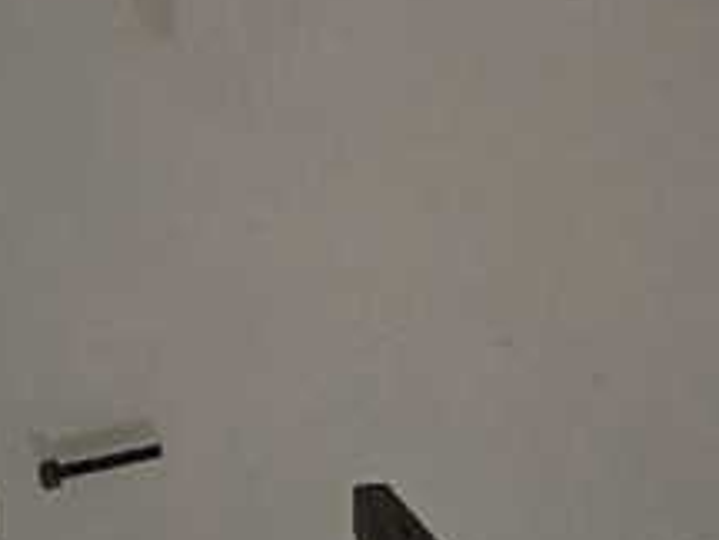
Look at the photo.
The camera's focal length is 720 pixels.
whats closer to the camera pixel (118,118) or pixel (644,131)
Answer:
pixel (118,118)
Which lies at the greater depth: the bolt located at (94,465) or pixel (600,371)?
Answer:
pixel (600,371)
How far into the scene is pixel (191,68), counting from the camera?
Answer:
about 16.3 cm
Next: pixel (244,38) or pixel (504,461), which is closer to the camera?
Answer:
pixel (244,38)
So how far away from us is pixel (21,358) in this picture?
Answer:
about 16.8 cm
